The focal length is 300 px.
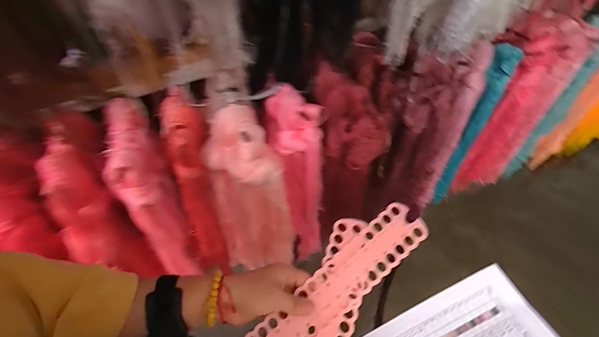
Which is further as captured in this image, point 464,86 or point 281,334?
point 464,86

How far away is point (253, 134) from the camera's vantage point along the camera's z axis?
0.48 m

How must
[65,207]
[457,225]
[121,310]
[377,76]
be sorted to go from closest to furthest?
[121,310]
[65,207]
[377,76]
[457,225]

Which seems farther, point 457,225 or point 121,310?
point 457,225

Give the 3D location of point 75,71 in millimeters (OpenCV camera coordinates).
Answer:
(-377, -162, 505)

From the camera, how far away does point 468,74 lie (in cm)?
58.9

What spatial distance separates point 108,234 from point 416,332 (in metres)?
0.51

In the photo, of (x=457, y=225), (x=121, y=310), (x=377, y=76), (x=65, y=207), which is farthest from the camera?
(x=457, y=225)

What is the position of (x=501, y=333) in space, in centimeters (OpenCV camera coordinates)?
(21.1, 17.3, 31.3)

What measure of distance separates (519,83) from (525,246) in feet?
4.37

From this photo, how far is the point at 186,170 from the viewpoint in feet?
1.69

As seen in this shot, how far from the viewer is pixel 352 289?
35.9cm

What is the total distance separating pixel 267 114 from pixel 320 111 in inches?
4.67

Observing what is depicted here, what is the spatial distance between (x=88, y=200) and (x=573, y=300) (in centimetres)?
217.8

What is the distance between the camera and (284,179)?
1.941ft

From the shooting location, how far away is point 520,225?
5.486 feet

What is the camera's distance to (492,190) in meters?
1.67

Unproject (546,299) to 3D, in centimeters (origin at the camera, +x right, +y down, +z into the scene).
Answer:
(134.1, 71.2, 163.0)

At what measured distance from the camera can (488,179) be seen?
1053mm

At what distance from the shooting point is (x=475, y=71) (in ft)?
1.91

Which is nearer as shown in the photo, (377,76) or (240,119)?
(240,119)

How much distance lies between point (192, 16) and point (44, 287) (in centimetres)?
34.3

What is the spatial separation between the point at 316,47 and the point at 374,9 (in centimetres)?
17.0
